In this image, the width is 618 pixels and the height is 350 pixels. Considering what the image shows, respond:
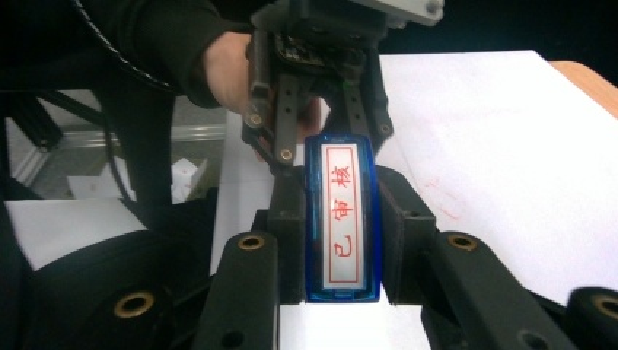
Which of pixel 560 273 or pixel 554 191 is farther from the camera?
pixel 554 191

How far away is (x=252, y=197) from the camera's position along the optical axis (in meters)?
0.310

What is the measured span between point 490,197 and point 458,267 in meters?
0.297

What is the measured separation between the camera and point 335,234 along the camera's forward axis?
0.076 meters

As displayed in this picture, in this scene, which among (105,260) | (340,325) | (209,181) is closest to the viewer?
(340,325)

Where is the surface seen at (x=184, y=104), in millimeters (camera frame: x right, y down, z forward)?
(-566, -320, 1442)

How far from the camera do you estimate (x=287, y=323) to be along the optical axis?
0.233 metres

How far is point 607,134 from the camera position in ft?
1.254

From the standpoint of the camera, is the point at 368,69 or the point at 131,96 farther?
the point at 131,96

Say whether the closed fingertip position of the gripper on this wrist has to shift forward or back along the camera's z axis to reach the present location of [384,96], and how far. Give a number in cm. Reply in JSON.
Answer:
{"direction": "forward", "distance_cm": 6.2}

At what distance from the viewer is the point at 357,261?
0.246 feet

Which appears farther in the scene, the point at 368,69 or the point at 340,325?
the point at 340,325

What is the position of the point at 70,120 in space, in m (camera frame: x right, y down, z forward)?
(-1.051, -0.239, 1.389)

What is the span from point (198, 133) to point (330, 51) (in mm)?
1233

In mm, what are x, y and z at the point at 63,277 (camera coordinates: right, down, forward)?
(-187, 79, 240)

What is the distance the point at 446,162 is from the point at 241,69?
247 mm

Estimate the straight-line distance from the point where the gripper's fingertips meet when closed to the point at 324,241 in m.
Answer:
0.037

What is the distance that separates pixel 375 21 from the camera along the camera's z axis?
0.145 m

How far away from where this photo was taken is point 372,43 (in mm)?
163

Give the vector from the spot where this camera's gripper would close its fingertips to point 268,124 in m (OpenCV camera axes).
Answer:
(-0.028, -0.031, 0.045)

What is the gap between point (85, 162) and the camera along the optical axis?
1224 millimetres

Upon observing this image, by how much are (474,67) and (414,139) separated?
0.206 meters

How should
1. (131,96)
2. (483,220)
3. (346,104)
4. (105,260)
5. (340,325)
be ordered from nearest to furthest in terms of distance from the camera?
(346,104), (340,325), (105,260), (483,220), (131,96)

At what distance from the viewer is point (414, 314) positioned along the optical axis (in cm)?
23.9

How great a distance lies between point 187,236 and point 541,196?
362 mm

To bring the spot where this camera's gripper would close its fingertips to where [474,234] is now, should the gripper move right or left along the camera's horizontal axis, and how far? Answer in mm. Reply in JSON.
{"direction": "right", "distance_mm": 142}

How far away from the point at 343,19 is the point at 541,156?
1.083 ft
